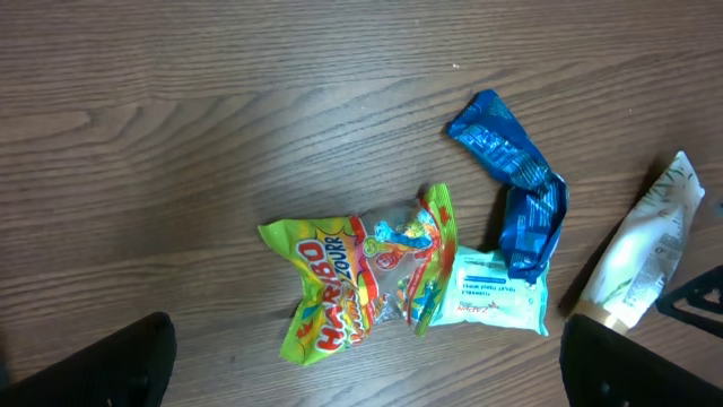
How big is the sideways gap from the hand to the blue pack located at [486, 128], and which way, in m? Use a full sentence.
The left/right gap between the gripper fingers and the blue pack located at [486, 128] measures 0.109 metres to the right.
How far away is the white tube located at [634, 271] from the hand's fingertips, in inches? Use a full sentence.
The white tube located at [634, 271] lies roughly 14.8 inches from the fingertips.
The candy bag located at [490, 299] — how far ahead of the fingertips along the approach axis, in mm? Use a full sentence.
The along-axis distance from the fingertips to the candy bag located at [490, 299] works out to 196 millimetres.
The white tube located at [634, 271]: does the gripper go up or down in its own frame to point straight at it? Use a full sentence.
In the end effector's frame, the vertical direction toward the white tube located at [634, 271] is down.
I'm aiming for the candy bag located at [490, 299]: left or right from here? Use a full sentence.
With the gripper as reference, the candy bag located at [490, 299] sits to the right.
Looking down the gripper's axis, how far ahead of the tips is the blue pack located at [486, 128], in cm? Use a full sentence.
The remaining forward travel before the fingers are even with the blue pack located at [486, 128] is 24.9 centimetres.
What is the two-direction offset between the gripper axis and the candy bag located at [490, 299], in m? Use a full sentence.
Aligning the claw with the candy bag located at [490, 299] in the tool frame takes 0.119 metres to the right and 0.155 metres down.
